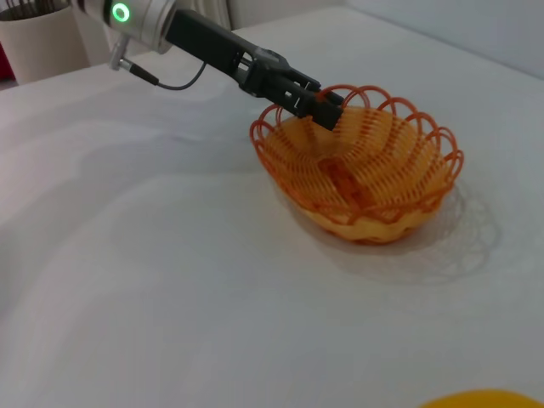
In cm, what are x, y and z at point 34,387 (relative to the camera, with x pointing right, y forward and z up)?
(-13.0, 27.8, -9.7)

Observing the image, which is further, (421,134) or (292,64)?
(292,64)

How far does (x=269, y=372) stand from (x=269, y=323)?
33 mm

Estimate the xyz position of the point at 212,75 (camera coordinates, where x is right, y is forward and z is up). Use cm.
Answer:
(-7.9, 63.1, 15.9)

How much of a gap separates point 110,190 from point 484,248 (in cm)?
29.5

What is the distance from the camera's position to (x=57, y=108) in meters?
0.60

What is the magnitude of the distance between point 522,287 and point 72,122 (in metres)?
0.47

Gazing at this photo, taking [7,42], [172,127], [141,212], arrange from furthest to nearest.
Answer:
[7,42], [172,127], [141,212]

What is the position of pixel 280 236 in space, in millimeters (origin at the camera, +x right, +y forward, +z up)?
(2, 358, -22)

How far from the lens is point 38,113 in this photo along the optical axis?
1.943ft

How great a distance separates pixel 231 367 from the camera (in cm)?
27.3

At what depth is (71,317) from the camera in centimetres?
31.8

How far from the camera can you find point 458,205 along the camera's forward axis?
0.36m

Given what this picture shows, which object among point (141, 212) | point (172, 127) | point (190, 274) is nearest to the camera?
point (190, 274)

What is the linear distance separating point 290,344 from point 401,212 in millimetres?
105

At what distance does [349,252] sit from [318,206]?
0.129 feet

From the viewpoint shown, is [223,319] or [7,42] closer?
[223,319]

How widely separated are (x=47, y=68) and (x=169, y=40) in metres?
1.51

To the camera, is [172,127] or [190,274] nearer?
[190,274]

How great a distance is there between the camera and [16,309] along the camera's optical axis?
1.080 ft

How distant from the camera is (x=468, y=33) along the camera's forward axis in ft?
1.92

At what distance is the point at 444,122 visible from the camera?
0.46 m

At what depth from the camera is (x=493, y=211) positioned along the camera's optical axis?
35.3 cm
